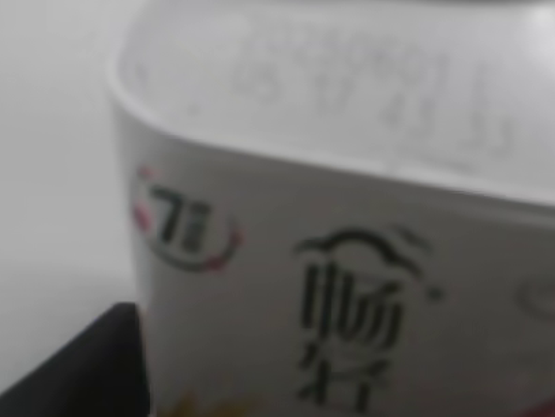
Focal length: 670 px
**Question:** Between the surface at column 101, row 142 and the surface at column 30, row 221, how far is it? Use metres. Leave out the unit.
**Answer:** 0.031

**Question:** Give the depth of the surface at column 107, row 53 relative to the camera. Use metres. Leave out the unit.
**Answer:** 0.214

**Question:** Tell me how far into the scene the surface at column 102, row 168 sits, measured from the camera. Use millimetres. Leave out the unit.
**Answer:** 175

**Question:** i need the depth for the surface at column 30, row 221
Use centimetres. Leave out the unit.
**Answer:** 16.2

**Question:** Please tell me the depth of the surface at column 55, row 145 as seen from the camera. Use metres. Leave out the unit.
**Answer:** 0.181

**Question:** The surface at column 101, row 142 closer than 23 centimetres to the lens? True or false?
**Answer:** true

